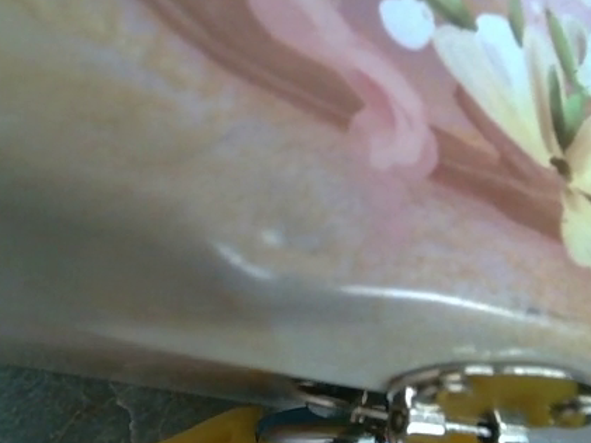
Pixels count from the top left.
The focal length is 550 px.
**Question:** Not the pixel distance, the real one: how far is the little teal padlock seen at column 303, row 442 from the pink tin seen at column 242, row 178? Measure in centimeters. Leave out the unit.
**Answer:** 4.6

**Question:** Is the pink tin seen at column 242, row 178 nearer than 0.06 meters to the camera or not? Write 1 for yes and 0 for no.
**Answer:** 1

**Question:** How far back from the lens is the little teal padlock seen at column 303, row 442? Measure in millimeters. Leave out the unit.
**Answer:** 68

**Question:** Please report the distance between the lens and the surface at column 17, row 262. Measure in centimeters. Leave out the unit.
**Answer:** 4.4

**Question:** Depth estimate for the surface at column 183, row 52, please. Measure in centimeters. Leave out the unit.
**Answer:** 3.4

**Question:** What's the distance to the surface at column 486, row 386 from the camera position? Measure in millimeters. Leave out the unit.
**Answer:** 50

